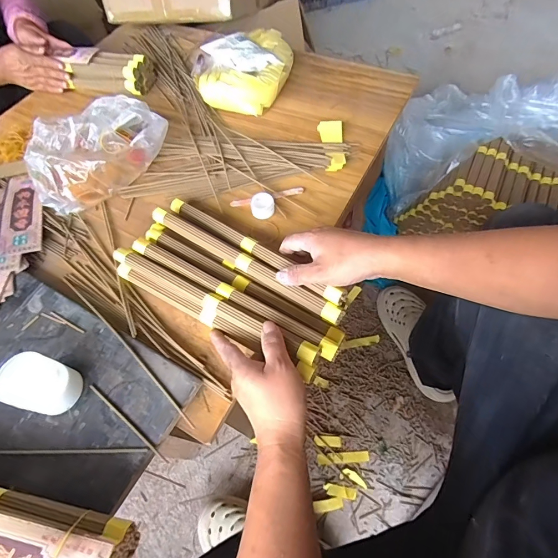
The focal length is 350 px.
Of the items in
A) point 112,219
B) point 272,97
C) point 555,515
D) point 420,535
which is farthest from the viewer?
point 272,97

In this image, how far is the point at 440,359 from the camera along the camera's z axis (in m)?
0.701

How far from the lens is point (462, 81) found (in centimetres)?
152.5

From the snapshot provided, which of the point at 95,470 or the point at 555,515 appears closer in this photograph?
the point at 555,515

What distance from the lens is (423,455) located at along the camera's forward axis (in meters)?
0.739

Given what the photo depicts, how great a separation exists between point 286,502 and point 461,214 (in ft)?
2.429

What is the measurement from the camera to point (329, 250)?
40.1 cm

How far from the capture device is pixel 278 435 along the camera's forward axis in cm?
32.3

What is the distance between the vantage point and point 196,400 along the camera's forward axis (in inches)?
16.51

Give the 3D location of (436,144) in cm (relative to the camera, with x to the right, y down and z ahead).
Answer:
(35.5, -30.4, 78.3)

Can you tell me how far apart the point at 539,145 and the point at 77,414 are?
93.5 centimetres

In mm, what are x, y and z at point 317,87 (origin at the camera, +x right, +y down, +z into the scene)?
(78, -387, 702)

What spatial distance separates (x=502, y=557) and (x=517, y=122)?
0.799 meters

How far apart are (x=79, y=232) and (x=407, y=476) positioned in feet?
2.573

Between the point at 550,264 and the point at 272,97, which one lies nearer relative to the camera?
the point at 550,264

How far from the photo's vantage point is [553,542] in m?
0.249

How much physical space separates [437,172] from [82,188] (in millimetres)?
725

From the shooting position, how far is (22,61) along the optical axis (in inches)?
28.55

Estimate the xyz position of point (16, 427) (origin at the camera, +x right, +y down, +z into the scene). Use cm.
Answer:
(-30.3, 17.2, 40.1)

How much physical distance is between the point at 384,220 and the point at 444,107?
11.08 inches

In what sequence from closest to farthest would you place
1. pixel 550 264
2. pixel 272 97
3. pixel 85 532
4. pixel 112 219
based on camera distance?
pixel 85 532, pixel 550 264, pixel 112 219, pixel 272 97

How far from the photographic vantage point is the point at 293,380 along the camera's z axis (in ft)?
1.144

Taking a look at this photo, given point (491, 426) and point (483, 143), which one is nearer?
point (491, 426)
